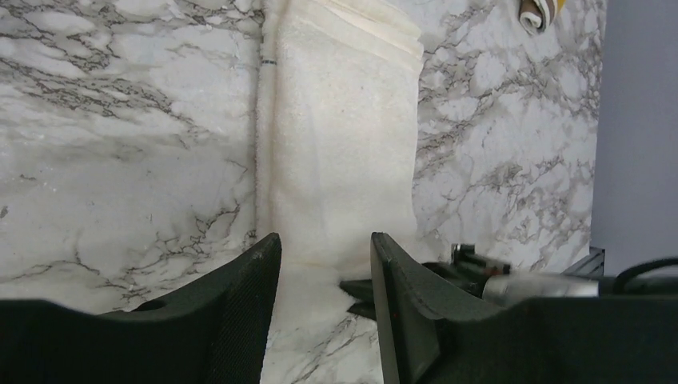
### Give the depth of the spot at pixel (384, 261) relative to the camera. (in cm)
about 10.9 cm

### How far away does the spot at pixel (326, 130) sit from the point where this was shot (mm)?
about 257 mm

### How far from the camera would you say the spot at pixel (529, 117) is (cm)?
about 48.5 cm

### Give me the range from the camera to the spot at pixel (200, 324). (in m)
about 0.063 m

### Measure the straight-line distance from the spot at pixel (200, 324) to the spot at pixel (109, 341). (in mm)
about 20 mm

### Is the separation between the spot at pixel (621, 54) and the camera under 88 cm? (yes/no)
yes

